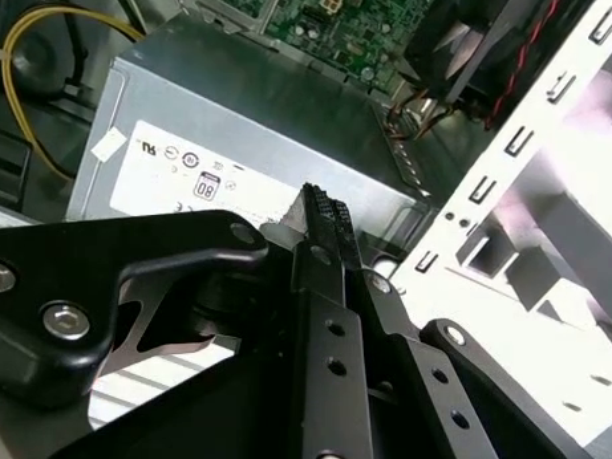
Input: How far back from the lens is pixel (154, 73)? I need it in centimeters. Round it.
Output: It's 20 cm away.
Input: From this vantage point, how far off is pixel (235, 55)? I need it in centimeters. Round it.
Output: Close to 28 cm.
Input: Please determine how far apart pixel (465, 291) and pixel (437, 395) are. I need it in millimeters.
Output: I get 375 mm.
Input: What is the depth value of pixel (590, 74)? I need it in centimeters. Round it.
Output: Roughly 19 cm.
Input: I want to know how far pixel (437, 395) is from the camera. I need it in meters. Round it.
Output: Estimated at 0.09 m.
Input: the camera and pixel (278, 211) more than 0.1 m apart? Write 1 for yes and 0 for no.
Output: 1
